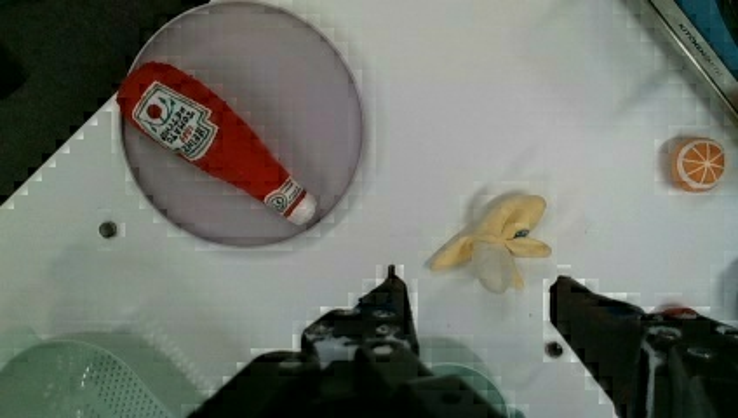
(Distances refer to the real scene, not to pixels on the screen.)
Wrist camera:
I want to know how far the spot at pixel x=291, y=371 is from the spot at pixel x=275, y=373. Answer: Somewhere around 0.003 m.
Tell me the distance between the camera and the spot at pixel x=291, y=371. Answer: 0.102 m or so.
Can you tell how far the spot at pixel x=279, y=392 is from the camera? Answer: Its depth is about 0.095 m.
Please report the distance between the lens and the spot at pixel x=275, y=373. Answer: Close to 0.101 m.
